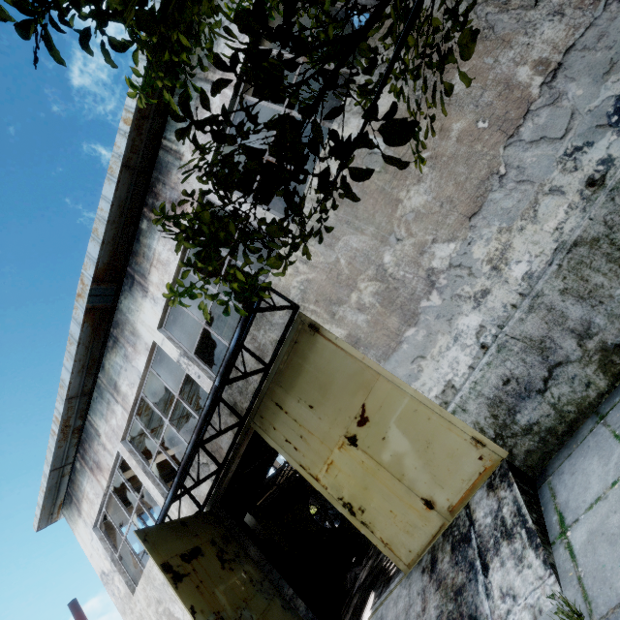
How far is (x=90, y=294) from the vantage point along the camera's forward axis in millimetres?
8578

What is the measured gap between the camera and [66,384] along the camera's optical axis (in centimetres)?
946

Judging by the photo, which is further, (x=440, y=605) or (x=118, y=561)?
(x=118, y=561)

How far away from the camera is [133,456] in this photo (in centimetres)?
925

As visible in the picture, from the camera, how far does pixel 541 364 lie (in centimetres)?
419

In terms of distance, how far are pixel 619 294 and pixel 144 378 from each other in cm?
1015

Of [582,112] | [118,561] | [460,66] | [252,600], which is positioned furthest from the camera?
[118,561]

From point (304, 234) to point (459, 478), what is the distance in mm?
4336

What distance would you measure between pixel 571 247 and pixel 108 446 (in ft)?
41.0

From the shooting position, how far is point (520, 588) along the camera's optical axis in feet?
10.1

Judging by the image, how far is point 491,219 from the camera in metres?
4.37

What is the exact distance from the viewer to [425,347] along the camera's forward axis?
491 centimetres

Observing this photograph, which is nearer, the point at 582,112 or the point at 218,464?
the point at 582,112

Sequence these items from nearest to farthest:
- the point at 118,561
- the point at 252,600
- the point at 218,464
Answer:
1. the point at 252,600
2. the point at 218,464
3. the point at 118,561

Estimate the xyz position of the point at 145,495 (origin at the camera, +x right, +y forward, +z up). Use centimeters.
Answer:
(-704, 1330, -796)

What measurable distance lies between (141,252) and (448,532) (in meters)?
9.11

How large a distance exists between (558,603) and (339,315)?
414 centimetres

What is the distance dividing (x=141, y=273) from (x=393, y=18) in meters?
7.85

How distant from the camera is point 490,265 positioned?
4.41 metres

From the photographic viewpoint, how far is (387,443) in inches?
208

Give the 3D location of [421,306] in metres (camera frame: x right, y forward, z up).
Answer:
(1.77, 4.91, 0.05)

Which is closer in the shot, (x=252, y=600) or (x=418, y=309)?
(x=418, y=309)

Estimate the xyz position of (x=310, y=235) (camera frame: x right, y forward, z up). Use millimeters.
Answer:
(6, 3641, 870)
